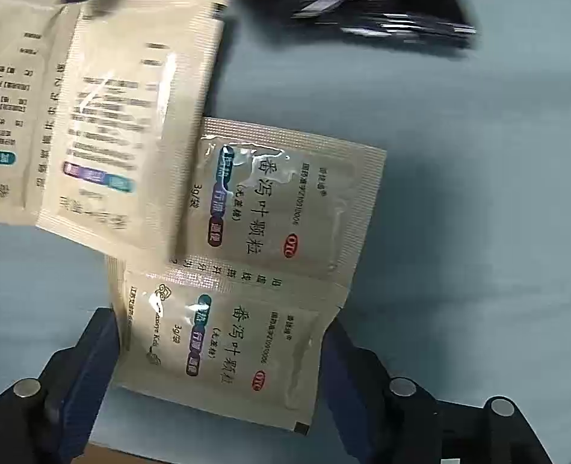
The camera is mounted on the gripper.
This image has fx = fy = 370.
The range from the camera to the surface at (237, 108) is 7.9 cm.
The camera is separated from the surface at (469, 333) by 10.1 cm.
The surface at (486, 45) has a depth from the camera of 8.7 cm.
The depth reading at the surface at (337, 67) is 8.1 cm.
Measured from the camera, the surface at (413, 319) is 9.6 cm away.
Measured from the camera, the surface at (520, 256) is 10.0 cm away.
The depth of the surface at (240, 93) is 7.9 cm.
